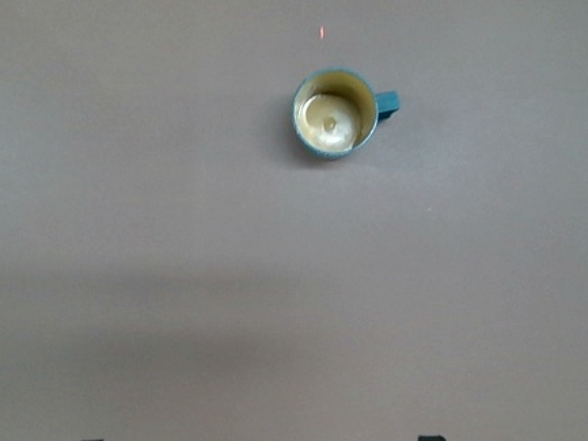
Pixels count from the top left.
How wide is the cup where the fingers would close on it?
Around 8.9 cm.
How far is the handle at x=386, y=101 to the cup at x=338, y=110?
Around 5.6 cm.
